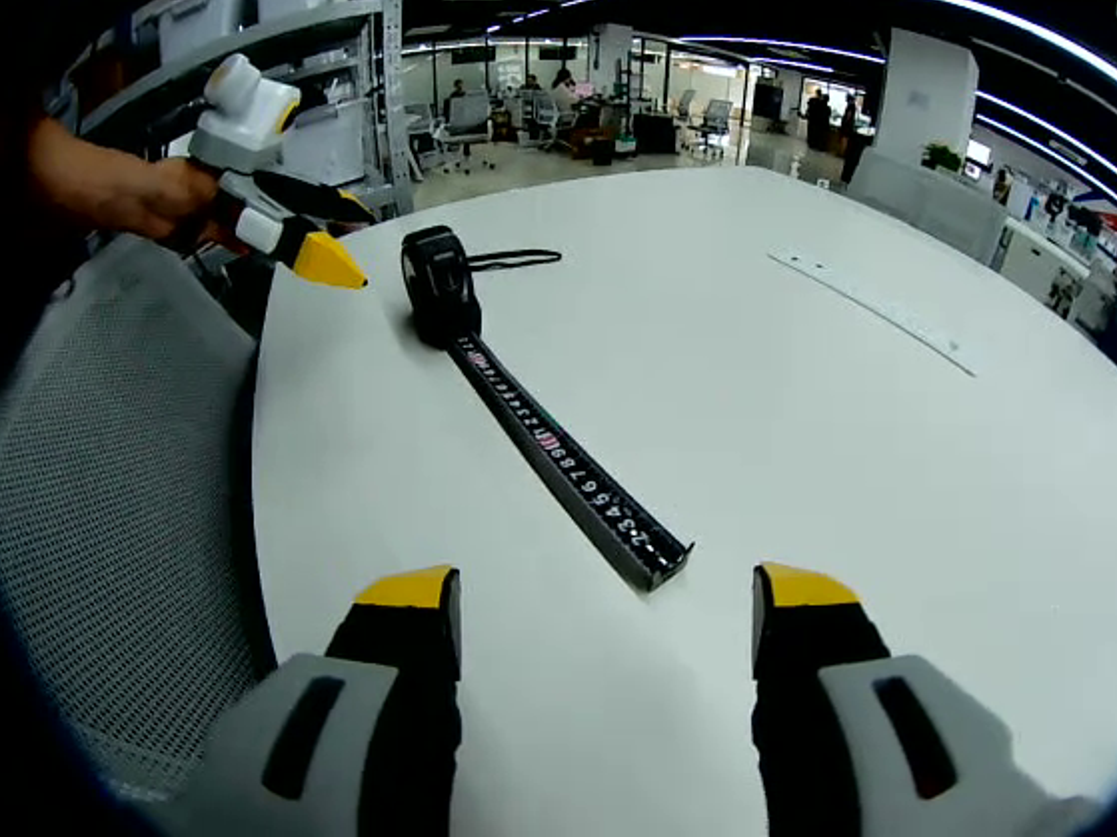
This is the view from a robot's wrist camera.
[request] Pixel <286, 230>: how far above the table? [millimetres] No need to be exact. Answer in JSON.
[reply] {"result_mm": 131}
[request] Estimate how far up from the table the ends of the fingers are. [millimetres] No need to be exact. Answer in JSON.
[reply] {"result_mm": 65}
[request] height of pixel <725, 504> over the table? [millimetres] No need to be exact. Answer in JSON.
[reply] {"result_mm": 0}
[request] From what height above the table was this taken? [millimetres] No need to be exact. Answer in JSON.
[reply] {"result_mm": 192}
